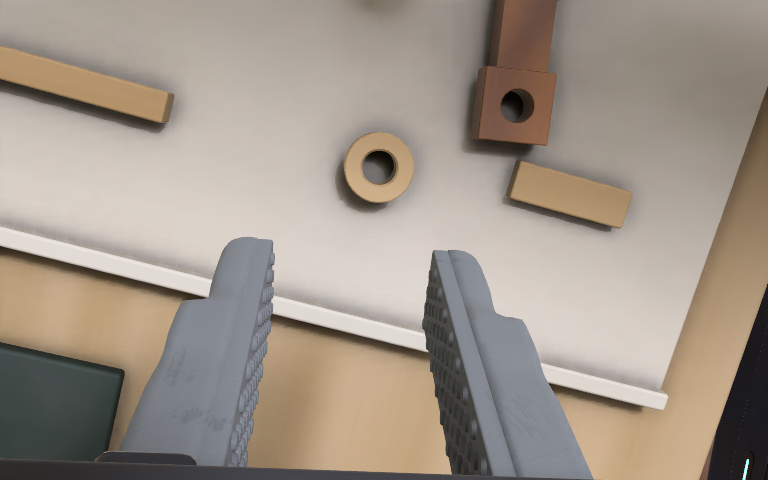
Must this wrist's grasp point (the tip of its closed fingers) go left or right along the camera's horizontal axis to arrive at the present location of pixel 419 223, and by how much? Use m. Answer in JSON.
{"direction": "right", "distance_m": 0.023}

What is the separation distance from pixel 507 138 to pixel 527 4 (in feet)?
0.17

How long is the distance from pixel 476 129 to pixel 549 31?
4.6cm

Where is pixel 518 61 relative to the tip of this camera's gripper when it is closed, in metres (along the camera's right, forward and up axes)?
(0.060, 0.109, 0.078)

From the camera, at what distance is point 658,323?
0.31m

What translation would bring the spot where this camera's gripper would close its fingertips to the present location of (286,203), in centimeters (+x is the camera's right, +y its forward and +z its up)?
(-3.2, 12.8, 2.5)

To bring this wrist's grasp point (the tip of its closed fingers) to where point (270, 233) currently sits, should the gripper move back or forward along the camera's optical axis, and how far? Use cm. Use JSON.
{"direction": "forward", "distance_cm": 13.0}

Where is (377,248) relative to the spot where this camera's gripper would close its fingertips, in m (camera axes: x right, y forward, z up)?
(0.005, 0.134, 0.006)

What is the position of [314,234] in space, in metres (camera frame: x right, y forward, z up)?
(-0.029, 0.295, 0.002)

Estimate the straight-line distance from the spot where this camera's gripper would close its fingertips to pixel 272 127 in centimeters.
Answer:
14.0

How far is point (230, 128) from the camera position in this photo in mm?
285

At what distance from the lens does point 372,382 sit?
316 millimetres

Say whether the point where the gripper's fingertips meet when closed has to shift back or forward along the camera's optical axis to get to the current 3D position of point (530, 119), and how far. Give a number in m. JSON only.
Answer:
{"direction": "forward", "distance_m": 0.113}

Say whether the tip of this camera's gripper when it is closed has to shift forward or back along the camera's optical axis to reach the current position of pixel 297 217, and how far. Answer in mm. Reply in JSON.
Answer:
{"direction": "forward", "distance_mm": 130}

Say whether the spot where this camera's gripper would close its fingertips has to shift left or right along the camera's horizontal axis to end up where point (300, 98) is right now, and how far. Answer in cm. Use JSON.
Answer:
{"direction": "left", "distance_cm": 2.6}

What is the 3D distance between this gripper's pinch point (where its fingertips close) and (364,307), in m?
0.14

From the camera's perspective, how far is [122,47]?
10.91 inches

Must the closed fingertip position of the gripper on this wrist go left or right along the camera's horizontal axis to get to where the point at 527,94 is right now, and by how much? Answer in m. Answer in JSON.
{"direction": "right", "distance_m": 0.064}

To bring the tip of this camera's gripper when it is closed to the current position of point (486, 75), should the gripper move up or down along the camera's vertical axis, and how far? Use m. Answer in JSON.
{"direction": "up", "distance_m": 0.073}

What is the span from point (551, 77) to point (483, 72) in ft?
0.09
